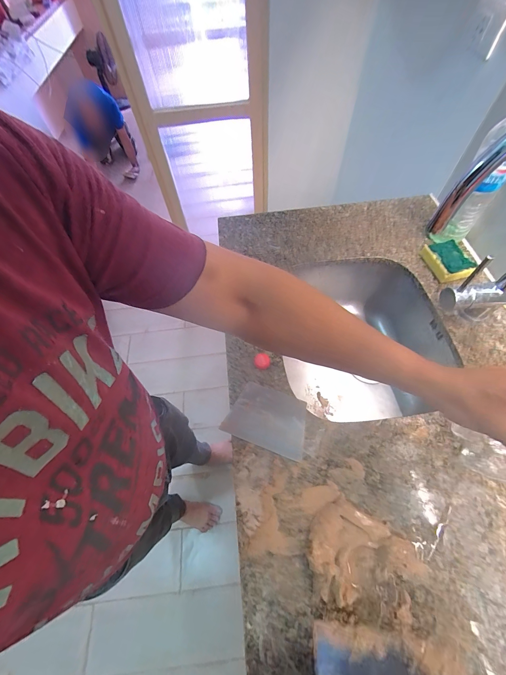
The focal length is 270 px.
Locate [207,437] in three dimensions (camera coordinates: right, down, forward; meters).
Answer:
(-0.220, 0.484, 1.290)

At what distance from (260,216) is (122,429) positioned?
63.8 cm

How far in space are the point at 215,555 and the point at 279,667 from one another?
948mm

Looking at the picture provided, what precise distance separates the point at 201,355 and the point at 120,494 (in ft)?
4.205

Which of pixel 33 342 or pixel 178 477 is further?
pixel 178 477

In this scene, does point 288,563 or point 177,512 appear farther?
point 177,512

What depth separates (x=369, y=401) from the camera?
67.2cm

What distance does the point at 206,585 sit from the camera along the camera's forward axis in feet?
3.489

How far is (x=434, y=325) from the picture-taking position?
567 millimetres

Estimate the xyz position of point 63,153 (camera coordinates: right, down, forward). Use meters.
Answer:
(-0.130, -0.125, 0.182)

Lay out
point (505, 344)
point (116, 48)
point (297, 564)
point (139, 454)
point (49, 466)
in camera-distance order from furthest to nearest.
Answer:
1. point (116, 48)
2. point (505, 344)
3. point (297, 564)
4. point (139, 454)
5. point (49, 466)

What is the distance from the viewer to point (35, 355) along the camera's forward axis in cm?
17.6

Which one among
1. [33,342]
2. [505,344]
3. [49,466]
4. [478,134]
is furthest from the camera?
[478,134]

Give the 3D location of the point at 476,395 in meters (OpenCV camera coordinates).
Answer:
(0.240, 0.063, 0.286)

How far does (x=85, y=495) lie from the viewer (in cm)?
23.7

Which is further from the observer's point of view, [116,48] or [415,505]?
[116,48]

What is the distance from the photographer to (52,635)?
1.084 metres

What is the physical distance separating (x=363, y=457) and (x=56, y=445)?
0.414m

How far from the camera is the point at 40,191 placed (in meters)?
0.165

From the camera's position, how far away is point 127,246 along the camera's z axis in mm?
217

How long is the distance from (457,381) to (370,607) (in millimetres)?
312

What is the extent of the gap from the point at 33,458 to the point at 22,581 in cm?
7.5

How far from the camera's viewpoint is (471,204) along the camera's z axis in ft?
1.772
